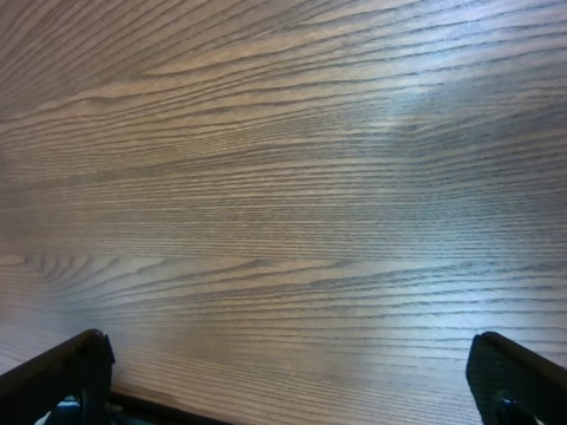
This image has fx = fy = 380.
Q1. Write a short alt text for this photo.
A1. An open black gripper above an empty wood-grain tabletop.

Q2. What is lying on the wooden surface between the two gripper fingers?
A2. Nothing, it's empty there.

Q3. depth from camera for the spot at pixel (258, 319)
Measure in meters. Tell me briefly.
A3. 0.345 m.

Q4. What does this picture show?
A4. It shows a bare brown surface with a dark wood grain, seen from above, with two black gripper fingers at the bottom corners.

